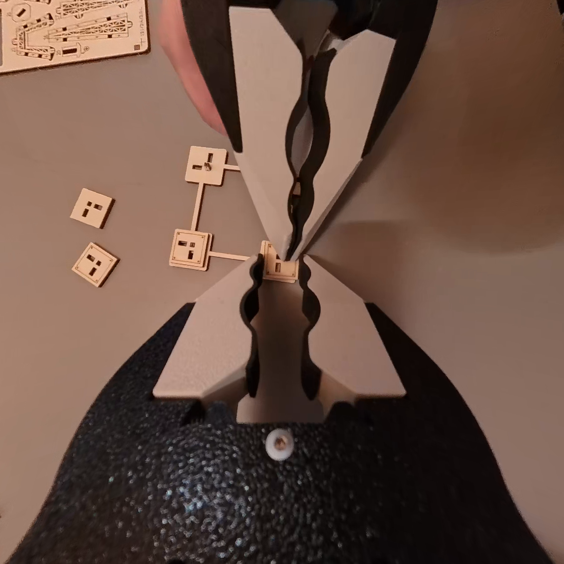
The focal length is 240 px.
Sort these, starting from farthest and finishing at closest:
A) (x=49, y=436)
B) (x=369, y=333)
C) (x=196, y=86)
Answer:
(x=49, y=436) > (x=196, y=86) > (x=369, y=333)

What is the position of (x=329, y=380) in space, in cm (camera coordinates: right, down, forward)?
(1.4, 2.8, 6.8)

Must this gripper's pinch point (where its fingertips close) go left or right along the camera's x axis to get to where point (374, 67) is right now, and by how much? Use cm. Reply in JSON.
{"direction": "right", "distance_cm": 3.6}

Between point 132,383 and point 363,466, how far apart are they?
0.202 feet

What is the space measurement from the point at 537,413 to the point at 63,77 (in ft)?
1.280

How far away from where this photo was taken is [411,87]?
0.537 ft

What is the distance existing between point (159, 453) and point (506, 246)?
0.677ft

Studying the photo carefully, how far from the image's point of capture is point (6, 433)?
0.153 meters

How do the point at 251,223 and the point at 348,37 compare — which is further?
the point at 251,223

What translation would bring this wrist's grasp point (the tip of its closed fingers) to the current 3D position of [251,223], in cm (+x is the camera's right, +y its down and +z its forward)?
(-2.1, -2.5, 0.7)

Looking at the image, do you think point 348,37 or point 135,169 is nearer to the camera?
point 348,37

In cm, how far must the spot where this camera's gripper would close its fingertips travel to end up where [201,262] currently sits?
5.3

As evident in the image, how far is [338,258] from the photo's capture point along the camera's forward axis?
15.6 cm

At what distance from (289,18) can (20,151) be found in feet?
0.677

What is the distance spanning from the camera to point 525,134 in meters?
0.158

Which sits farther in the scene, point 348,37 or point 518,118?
point 518,118

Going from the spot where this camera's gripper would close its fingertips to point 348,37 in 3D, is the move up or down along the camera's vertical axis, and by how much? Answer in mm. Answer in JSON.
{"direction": "up", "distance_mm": 85}

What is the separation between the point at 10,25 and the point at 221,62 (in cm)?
23.7

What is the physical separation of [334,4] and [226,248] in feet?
0.403

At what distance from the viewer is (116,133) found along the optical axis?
0.169 meters

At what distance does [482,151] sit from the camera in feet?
0.518

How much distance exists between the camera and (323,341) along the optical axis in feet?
0.259

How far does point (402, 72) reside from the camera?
0.316ft

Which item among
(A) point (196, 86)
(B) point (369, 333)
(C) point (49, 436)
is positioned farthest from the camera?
(C) point (49, 436)

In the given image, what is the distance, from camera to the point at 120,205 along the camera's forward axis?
16.4 cm

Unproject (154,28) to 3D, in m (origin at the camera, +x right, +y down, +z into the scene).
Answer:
(-0.095, -0.188, 0.175)

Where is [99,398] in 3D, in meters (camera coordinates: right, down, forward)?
(-0.050, 0.032, 0.064)
